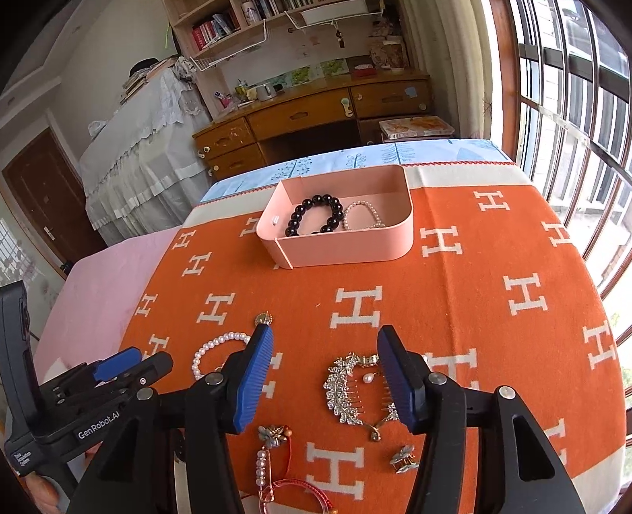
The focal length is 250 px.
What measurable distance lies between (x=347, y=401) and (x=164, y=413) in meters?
0.185

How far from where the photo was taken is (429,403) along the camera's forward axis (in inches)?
2.53

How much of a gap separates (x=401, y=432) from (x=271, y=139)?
1591mm

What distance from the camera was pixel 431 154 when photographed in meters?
0.462

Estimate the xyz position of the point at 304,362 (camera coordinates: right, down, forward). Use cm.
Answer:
(-1.3, 11.2, 24.8)

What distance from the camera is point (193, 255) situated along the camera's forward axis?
0.459 metres

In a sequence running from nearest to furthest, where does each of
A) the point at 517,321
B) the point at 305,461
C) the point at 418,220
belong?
the point at 305,461 → the point at 517,321 → the point at 418,220

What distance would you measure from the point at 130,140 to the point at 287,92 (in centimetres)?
126.5

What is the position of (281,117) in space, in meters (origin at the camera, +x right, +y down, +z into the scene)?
(-0.196, -0.782, 1.229)

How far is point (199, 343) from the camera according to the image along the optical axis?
0.307 m

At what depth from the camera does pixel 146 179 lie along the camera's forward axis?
1.458 m

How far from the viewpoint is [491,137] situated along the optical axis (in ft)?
1.882

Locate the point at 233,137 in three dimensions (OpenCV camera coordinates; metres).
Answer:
(-0.504, -0.732, 1.329)

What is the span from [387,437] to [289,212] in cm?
37.8

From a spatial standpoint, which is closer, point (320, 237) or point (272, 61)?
point (320, 237)

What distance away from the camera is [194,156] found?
4.878ft

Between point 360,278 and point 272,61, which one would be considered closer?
point 360,278

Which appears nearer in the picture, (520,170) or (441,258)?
(441,258)

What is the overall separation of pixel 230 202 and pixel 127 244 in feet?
3.105

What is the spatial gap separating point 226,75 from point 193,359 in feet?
7.130

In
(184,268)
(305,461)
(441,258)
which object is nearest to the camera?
(305,461)

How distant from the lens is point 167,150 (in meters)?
1.319

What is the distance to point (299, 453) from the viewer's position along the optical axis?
0.181 m
